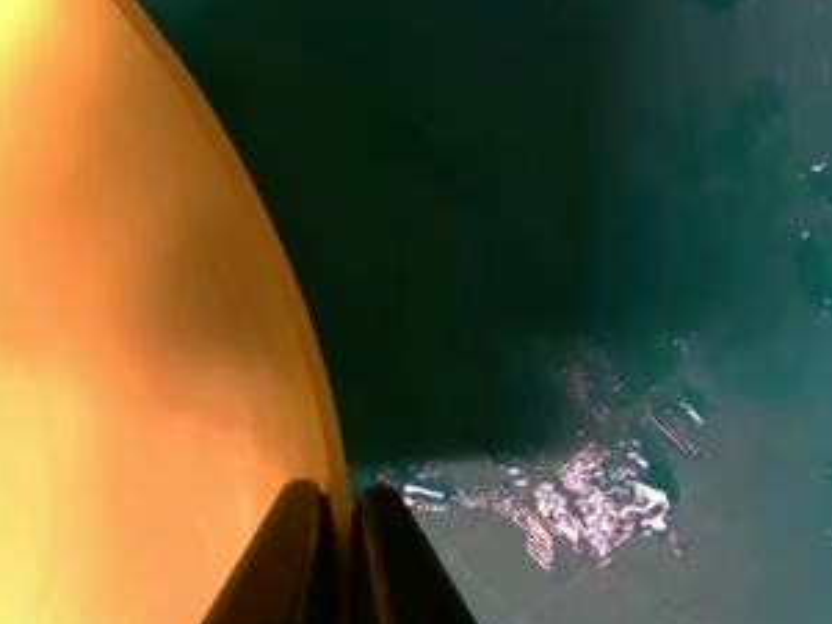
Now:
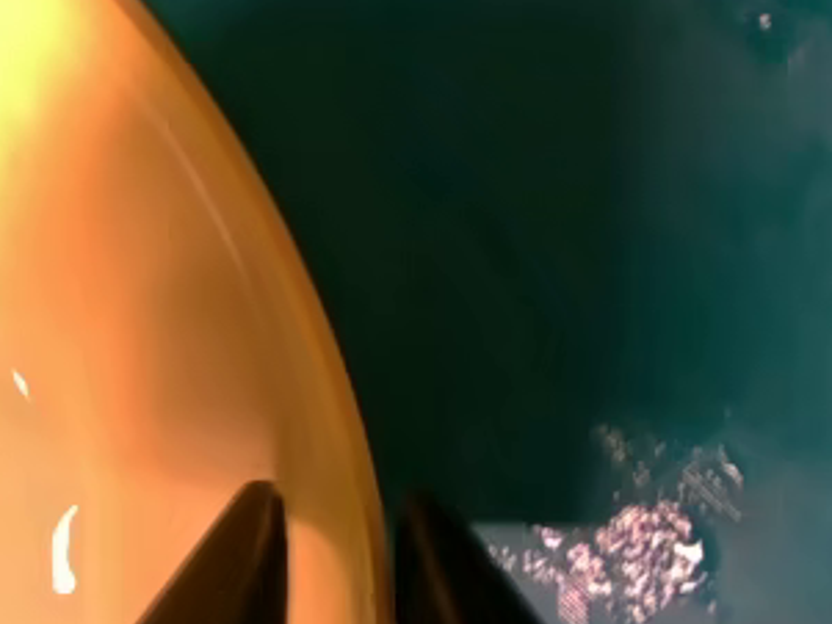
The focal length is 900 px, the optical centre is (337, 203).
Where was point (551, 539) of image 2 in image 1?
[517, 479]
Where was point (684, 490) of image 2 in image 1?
[643, 428]
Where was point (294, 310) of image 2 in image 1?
[265, 261]
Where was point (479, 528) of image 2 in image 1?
[448, 469]
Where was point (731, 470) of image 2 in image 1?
[688, 410]
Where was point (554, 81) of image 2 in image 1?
[513, 32]
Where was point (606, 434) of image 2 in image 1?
[568, 376]
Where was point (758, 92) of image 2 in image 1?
[711, 40]
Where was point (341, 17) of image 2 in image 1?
out of view
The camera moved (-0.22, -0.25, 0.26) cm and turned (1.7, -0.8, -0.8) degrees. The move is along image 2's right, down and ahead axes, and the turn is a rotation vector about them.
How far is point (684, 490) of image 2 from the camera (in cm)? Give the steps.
In image 1: (643, 428)
Lens distortion: small
Without the rotation = (643, 428) rotated by (-1.7, 0.8, 0.8) degrees = (656, 462)
Shift in x = 656 - 684 = -28 px
Pixels from centre = 656 - 337 = 319 px
Depth = (focal length * move right - pixels from centre * move ahead) / shift = (900 * (-0.22) - 319 * 0.26) / (-28) = (-198 - 82.94) / (-28) = -280.94 / (-28) = 10.0 cm
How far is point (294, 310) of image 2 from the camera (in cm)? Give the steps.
In image 1: (265, 261)
Lens distortion: small
Without the rotation = (265, 261) rotated by (-1.7, 0.8, 0.8) degrees = (276, 287)
Shift in y = 287 - 310 = -23 px
Pixels from centre = 287 - 203 = 84 px
Depth = (focal length * move down - pixels from centre * move ahead) / shift = (900 * (-0.25) - 84 * 0.26) / (-23) = (-225 - 21.84) / (-23) = -246.84 / (-23) = 10.7 cm
